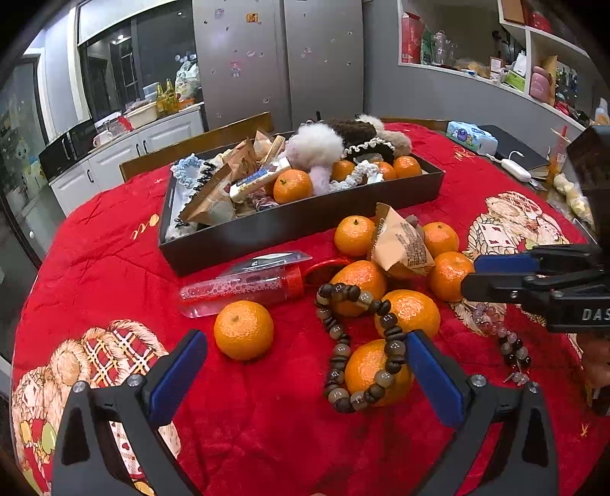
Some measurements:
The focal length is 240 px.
Seen from the camera, of point <209, 142> and point <137, 223> the further one is point <209, 142>.
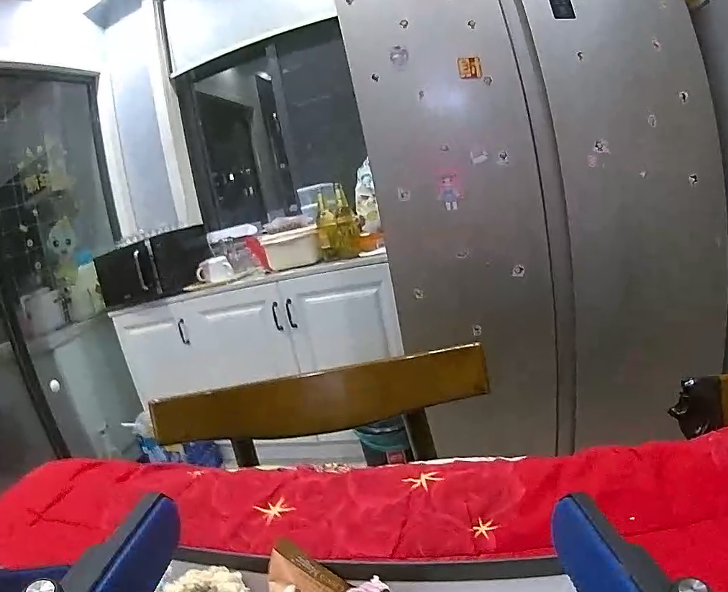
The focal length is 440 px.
Seen from the camera, of point <629, 287> and point <352, 225> the further one is point <352, 225>.
